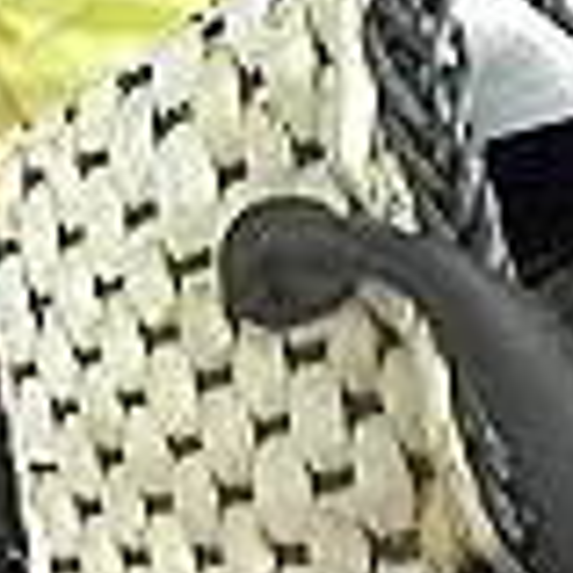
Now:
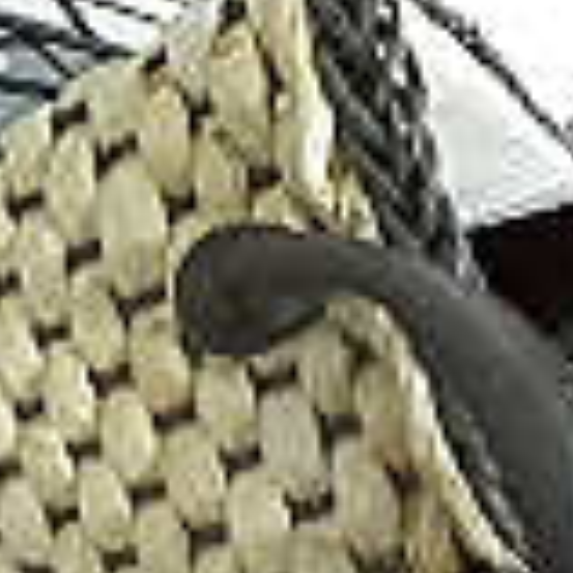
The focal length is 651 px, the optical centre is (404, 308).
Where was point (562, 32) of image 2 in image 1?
out of view
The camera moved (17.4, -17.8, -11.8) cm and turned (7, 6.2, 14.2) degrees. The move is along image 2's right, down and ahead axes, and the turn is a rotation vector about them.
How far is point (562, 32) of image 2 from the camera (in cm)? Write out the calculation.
Match in image 1: out of view, so can't triangulate
Depth by eye ≈ 132.3 cm
